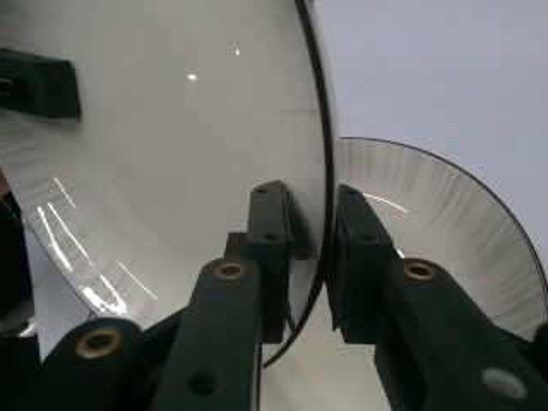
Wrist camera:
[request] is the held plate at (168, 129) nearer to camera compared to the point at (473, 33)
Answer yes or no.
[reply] yes
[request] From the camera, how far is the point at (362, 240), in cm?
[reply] around 7.8cm
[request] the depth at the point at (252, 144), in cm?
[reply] around 12.9cm
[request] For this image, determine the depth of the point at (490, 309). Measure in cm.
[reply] around 12.7cm
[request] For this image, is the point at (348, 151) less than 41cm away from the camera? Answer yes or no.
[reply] yes
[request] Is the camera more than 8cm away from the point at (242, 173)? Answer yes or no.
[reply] yes
